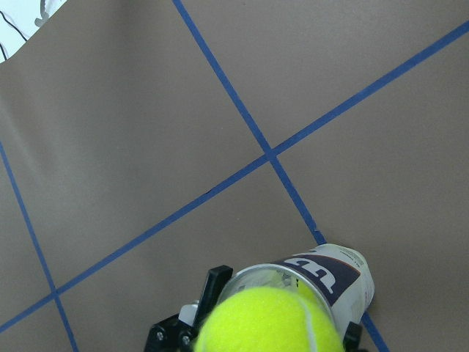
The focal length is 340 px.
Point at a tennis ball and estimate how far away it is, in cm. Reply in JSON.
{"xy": [261, 319], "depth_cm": 15.2}
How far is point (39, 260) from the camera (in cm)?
54.0
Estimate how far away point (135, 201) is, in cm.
48.2
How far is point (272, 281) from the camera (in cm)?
22.3
